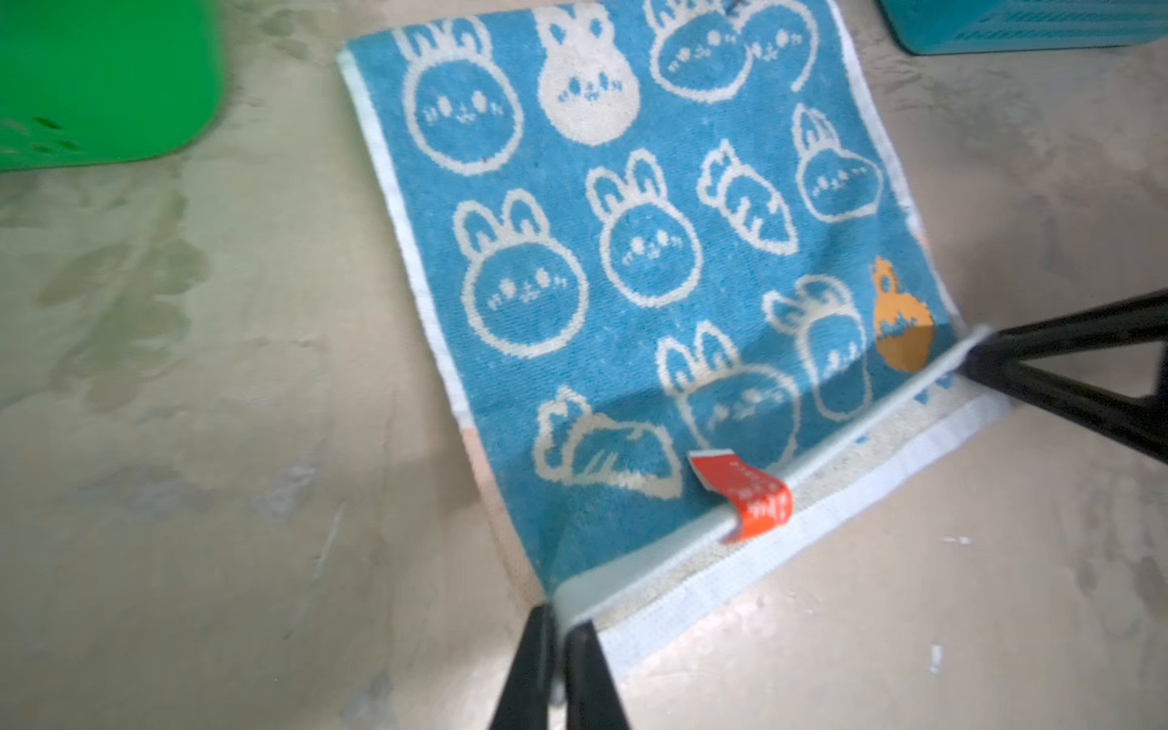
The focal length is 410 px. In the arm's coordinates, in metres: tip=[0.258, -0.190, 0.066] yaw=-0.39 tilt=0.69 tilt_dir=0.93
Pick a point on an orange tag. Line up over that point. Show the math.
Orange tag: pixel (746, 496)
Going straight down, the gripper lands at: (526, 536)
Error right in the image ≈ 0.075 m
Error up in the image ≈ 0.012 m
Image right, in the arm's axes = (cos(yaw), sin(yaw)) = (cos(-0.39), sin(-0.39)) = (0.925, -0.380)
Image up, in the arm's axes = (-sin(yaw), cos(yaw)) = (0.380, 0.925)
Move = error right * image right + error up * image up = 0.075 * (0.925, -0.380) + 0.012 * (0.380, 0.925) = (0.074, -0.017) m
Goal = tip + move = (0.258, -0.190) + (0.074, -0.017) = (0.332, -0.207) m
Distance to move = sqrt(0.074^2 + (-0.017)^2) = 0.076 m
Lined up before moving (within 0.02 m)? 0.076 >= 0.02, so no
